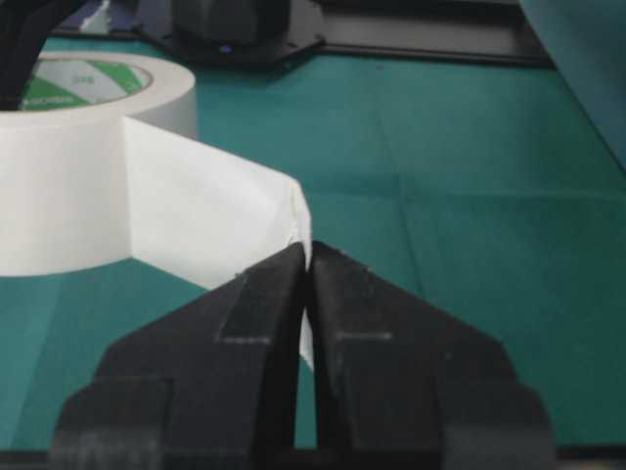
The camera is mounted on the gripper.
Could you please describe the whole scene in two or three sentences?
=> A black gripper is pinching the loose end of white tape pulled from a roll on the left, which has a green and white label inside it. Below and behind them is a dark green surface. Some dark equipment can be seen in the background at the top.
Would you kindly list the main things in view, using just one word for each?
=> Tape, gripper, surface
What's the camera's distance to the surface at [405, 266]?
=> Around 458 mm.
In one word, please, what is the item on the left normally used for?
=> Sticking
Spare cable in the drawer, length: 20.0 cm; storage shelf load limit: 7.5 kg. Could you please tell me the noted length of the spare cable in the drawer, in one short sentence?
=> The spare cable's noted length is 20.0 cm.
